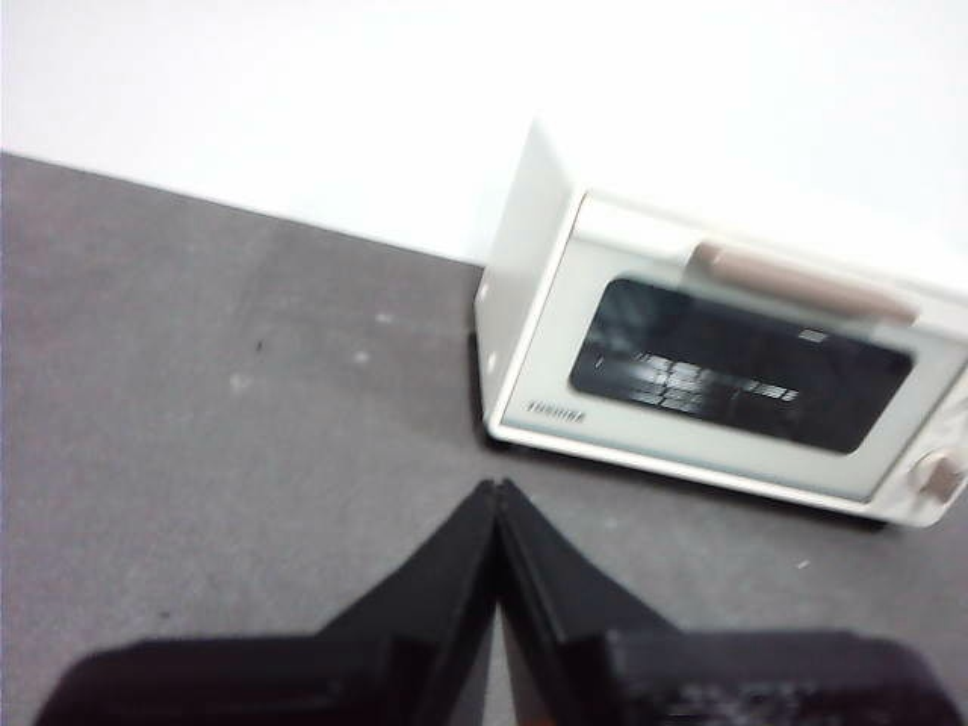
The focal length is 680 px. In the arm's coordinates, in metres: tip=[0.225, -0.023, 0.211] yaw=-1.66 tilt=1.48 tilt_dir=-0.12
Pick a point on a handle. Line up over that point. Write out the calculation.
Handle: at (747, 271)
Going straight down, the gripper lands: below the picture
Offset right in the picture: about 0.144 m
Offset up in the picture: about 0.263 m
Picture right, in the arm's axes = (cos(yaw), sin(yaw)) = (cos(-1.66), sin(-1.66)) = (-0.089, -0.996)
Picture up, in the arm's axes = (-sin(yaw), cos(yaw)) = (0.996, -0.089)
Move = offset right * picture right + offset up * picture up = 0.144 * (-0.089, -0.996) + 0.263 * (0.996, -0.089) = (0.249, -0.167) m
Goal = tip + move = (0.225, -0.023) + (0.249, -0.167) = (0.474, -0.190) m
Distance to move = sqrt(0.249^2 + (-0.167)^2) = 0.300 m
Lined up before the move (within 0.02 m)? 0.300 >= 0.02, so no
